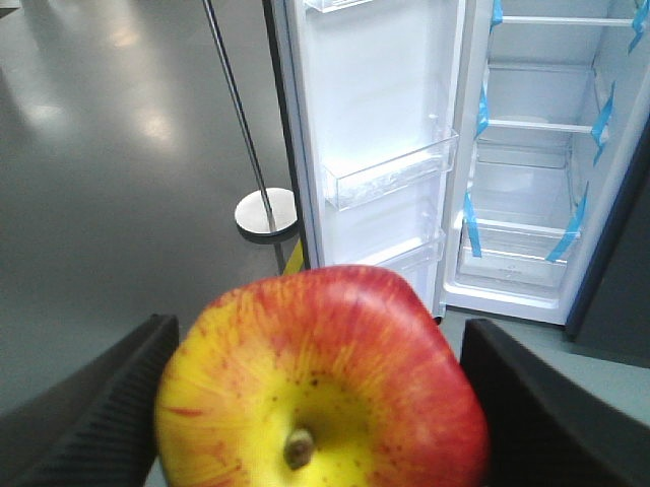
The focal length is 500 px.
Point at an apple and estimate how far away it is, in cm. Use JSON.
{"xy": [317, 377], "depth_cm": 9.5}
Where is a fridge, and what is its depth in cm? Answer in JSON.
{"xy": [439, 182], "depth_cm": 110.7}
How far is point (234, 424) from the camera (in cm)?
9.0
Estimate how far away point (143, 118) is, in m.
2.734
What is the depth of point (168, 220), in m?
2.068
